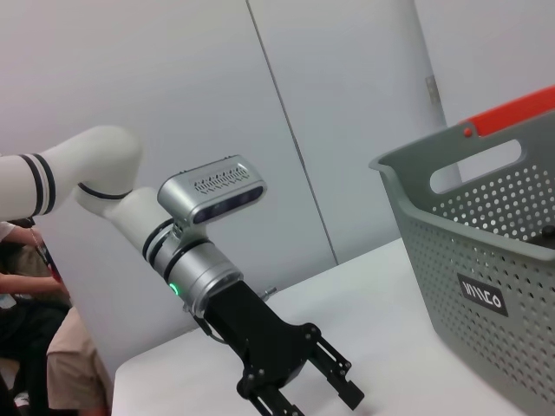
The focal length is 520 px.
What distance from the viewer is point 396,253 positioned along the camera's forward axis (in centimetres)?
81.9

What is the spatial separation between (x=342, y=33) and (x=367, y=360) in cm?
51.3

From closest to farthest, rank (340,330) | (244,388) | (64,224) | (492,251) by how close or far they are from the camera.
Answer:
1. (492,251)
2. (244,388)
3. (340,330)
4. (64,224)

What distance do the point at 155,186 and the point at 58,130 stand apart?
0.154 metres

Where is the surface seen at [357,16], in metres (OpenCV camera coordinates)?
(0.117, -0.306, 0.829)

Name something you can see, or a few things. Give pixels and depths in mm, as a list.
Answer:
- bin (486, 277): 375 mm

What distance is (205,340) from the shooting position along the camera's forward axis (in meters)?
0.753

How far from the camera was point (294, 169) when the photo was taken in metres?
0.846

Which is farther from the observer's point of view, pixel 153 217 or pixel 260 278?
pixel 260 278

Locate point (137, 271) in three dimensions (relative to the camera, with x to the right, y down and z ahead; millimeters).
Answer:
(-223, 94, 807)

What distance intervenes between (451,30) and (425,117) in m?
0.153

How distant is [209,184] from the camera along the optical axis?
483 mm

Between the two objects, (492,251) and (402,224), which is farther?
(402,224)

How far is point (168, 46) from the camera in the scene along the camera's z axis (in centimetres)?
76.8

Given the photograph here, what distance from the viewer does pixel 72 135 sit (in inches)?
29.77

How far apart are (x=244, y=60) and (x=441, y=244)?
49.0cm

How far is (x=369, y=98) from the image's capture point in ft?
2.813

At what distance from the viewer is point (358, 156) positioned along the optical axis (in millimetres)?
870
